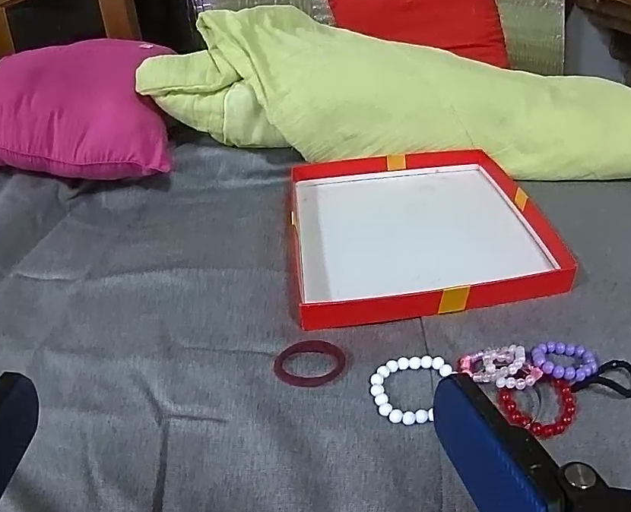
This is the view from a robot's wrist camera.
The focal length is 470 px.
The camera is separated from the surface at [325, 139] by 600 millimeters.
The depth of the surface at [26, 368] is 369 millimeters.
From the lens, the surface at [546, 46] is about 1016 millimeters away.
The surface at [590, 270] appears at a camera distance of 431 millimeters.
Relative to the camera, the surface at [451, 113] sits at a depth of 583 millimeters.
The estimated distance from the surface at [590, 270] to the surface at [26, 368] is 569 millimeters.
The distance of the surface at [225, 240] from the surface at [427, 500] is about 360 millimeters.
